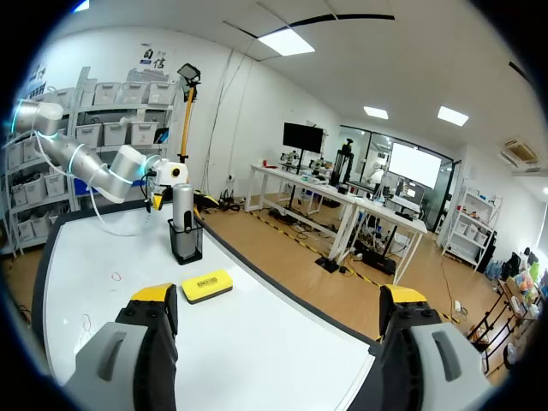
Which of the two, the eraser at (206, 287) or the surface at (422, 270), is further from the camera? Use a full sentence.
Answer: When the eraser at (206, 287) and the surface at (422, 270) are compared by camera distance, the farther is the surface at (422, 270).
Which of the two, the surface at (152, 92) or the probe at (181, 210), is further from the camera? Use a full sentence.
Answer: When the surface at (152, 92) and the probe at (181, 210) are compared by camera distance, the farther is the surface at (152, 92).
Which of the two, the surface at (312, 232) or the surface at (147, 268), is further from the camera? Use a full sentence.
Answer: When the surface at (312, 232) and the surface at (147, 268) are compared by camera distance, the farther is the surface at (312, 232).
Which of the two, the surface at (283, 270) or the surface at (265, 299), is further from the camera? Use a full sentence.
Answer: When the surface at (283, 270) and the surface at (265, 299) are compared by camera distance, the farther is the surface at (283, 270).
